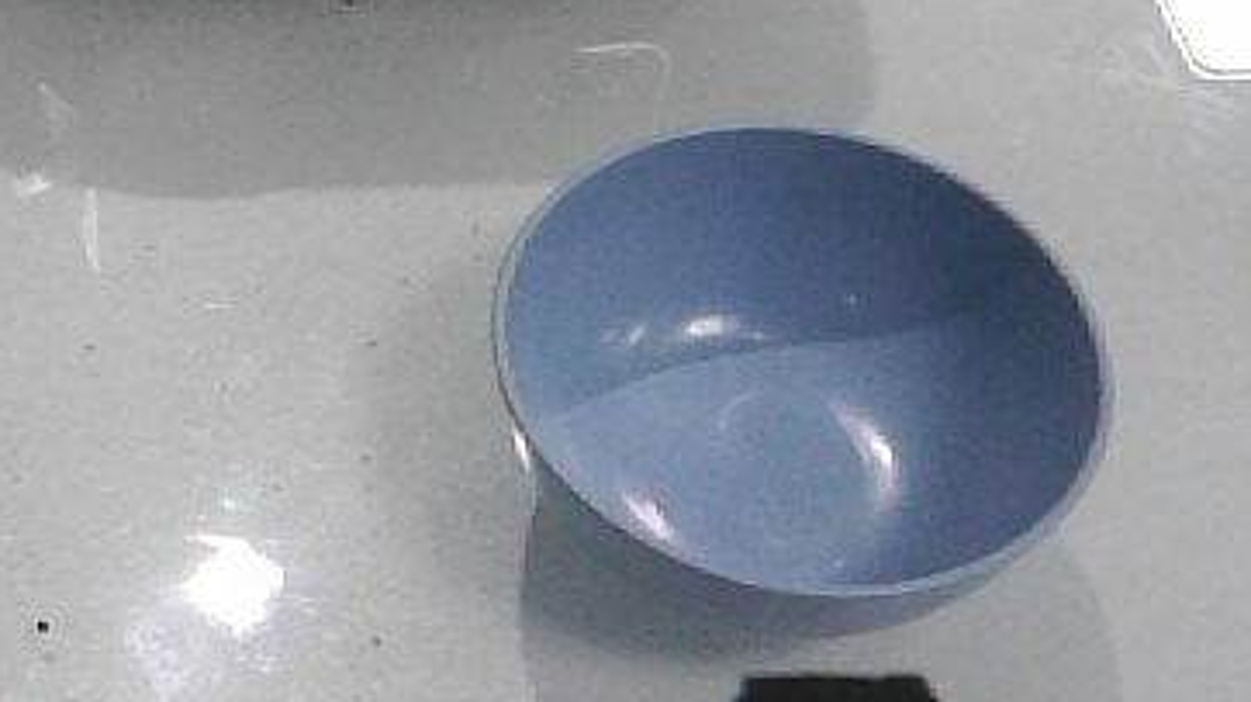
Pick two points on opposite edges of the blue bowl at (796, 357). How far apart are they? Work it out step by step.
Real size ≈ 13.2 cm
Opposite edges: (496, 326), (1103, 402)
Size in pixels = √((1103 - 496)² + (402 - 326)²) = 612 px
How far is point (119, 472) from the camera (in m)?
0.42
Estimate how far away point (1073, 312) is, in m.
0.38
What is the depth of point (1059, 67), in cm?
50.9
